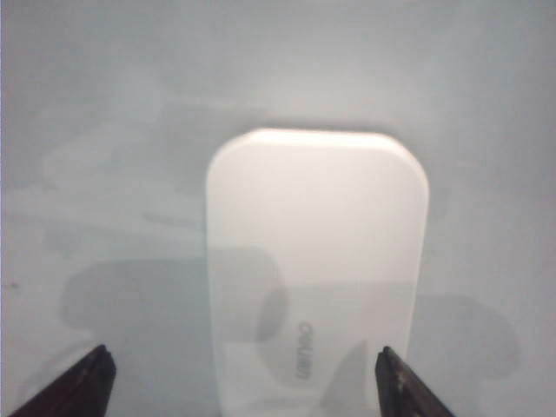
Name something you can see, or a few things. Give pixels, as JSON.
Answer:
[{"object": "eraser", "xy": [316, 252]}]

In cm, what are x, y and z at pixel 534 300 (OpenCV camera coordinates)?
(10.6, 3.9, 16.7)

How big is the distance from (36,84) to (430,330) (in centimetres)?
18.9

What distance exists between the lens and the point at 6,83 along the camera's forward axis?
14.8cm

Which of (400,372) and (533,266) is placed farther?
(533,266)

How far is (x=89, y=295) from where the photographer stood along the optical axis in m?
0.180

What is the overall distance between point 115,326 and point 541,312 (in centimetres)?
18.9

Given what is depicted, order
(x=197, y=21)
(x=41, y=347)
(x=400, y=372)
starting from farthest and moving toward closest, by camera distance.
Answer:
1. (x=41, y=347)
2. (x=197, y=21)
3. (x=400, y=372)

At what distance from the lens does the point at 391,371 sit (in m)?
0.097

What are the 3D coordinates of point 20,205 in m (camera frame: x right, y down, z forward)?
(-0.110, -0.001, 0.167)

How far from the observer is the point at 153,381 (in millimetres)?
195

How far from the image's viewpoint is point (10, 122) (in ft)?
0.504

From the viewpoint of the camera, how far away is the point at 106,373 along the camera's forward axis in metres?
0.098

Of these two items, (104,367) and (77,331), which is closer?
(104,367)

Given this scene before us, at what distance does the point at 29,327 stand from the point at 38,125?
0.098 meters

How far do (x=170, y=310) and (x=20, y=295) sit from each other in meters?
0.069

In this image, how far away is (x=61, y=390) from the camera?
8.5cm

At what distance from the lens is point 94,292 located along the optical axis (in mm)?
180
